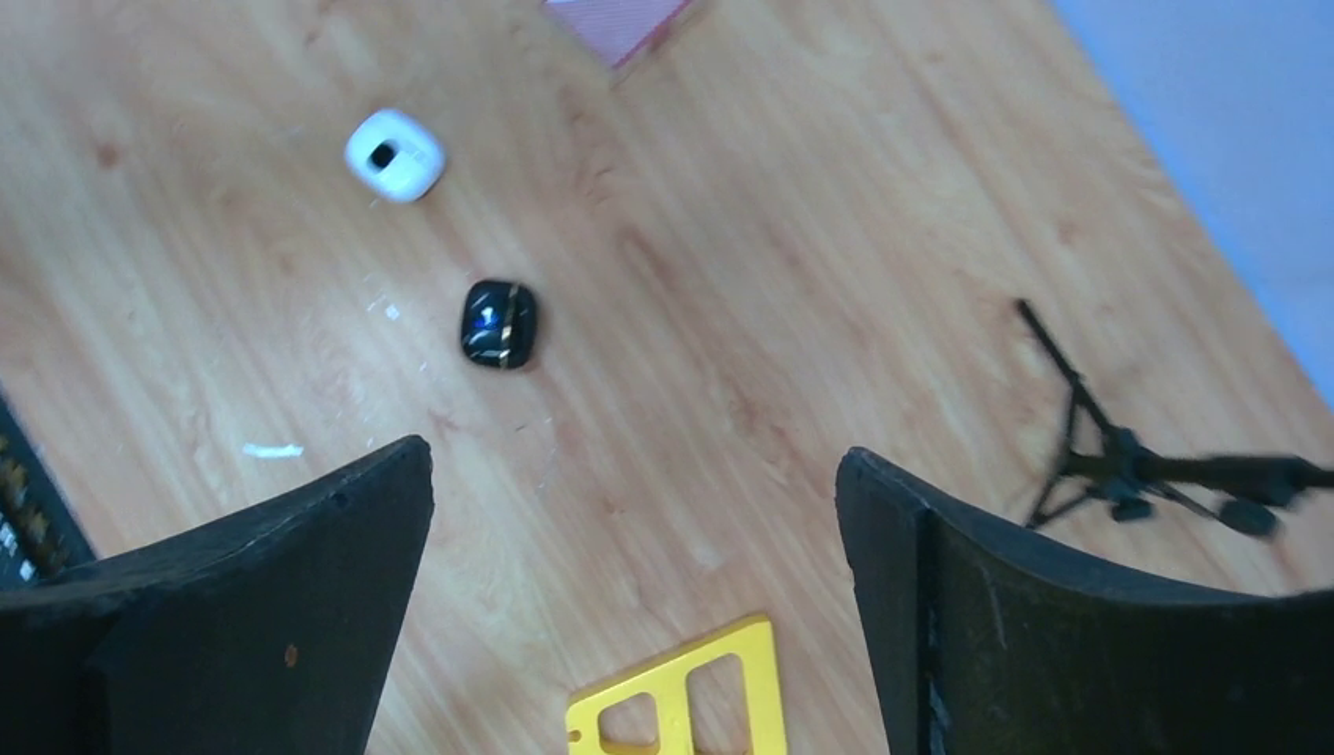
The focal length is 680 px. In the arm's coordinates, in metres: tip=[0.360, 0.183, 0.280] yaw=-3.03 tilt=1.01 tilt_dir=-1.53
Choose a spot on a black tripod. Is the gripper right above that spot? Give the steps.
Black tripod: at (1127, 472)
Going straight down, the gripper lands at: (605, 459)
Error right in the image ~ 0.279 m
Error up in the image ~ -0.009 m
Image right, in the arm's axes = (cos(yaw), sin(yaw)) = (cos(-3.03), sin(-3.03)) = (-0.994, -0.111)
Image up, in the arm's axes = (-sin(yaw), cos(yaw)) = (0.111, -0.994)
Move = error right * image right + error up * image up = 0.279 * (-0.994, -0.111) + (-0.009) * (0.111, -0.994) = (-0.278, -0.022) m
Goal = tip + move = (0.360, 0.183) + (-0.278, -0.022) = (0.082, 0.161) m
Length of the move = sqrt((-0.278)**2 + (-0.022)**2) = 0.279 m
Lined up (within 0.02 m)? 0.279 >= 0.02, so no
